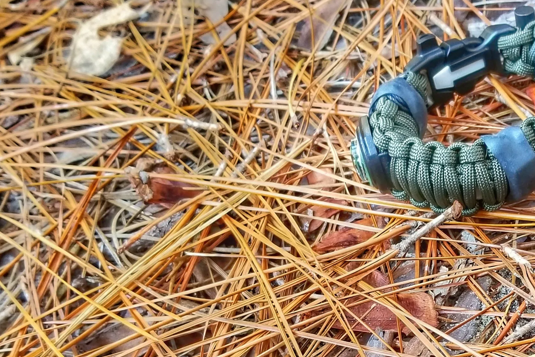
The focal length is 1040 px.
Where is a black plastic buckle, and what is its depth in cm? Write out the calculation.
Position in the image: (458, 62)
Opposite edges: (408, 71), (513, 32)
Span in the image = sqrt((513 - 408)**2 + (71 - 32)**2) = 112 px
Real span ~ 3.6 cm
Depth = focal length * real span / span in the image = 1040 * 3.6 / 112 = 33.4 cm
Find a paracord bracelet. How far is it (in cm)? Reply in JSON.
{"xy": [511, 146], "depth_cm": 30.1}
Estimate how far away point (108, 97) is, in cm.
37.8
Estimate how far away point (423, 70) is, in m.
0.330
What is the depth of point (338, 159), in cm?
34.1
